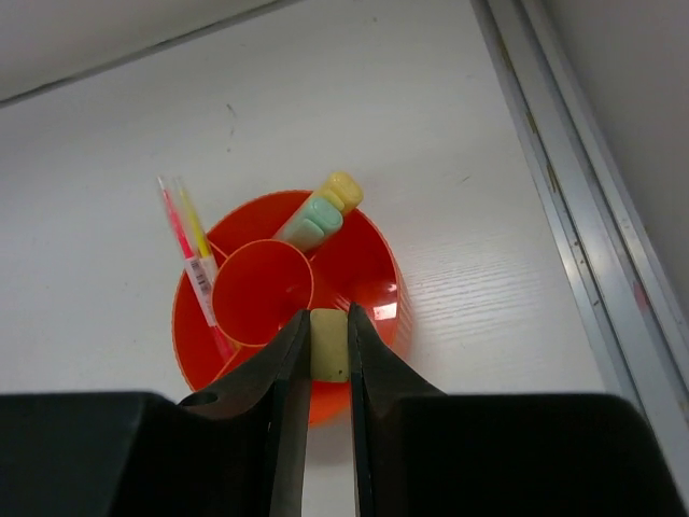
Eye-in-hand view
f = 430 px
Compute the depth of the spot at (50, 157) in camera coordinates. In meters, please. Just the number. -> 0.49
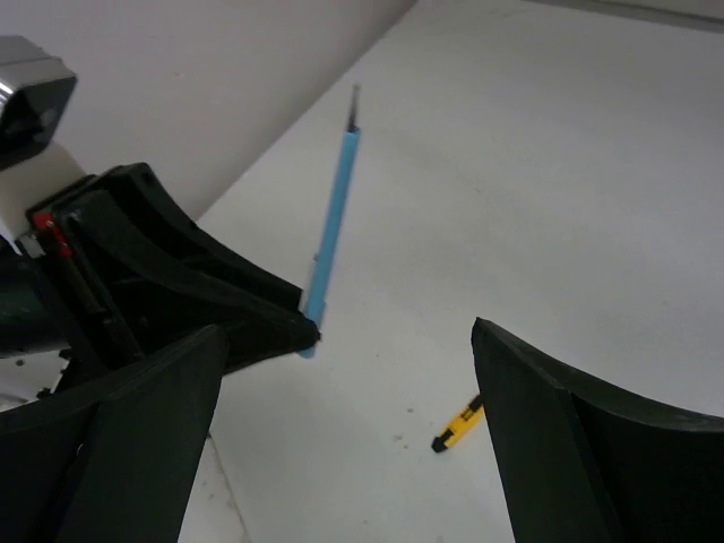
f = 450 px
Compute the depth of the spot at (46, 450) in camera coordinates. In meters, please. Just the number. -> 0.07
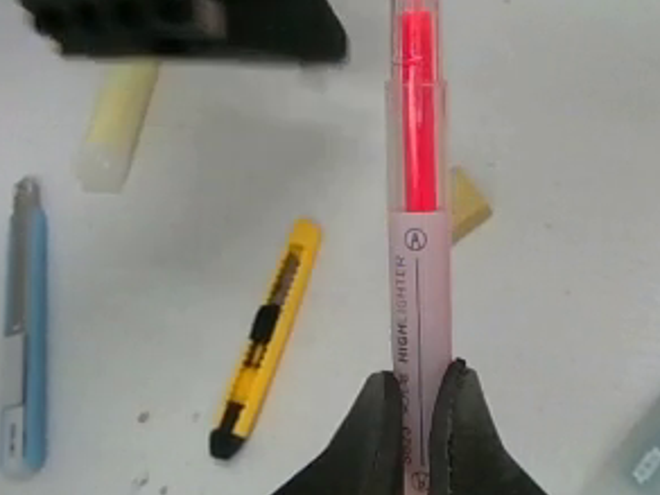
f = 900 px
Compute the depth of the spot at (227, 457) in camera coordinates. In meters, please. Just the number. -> 0.35
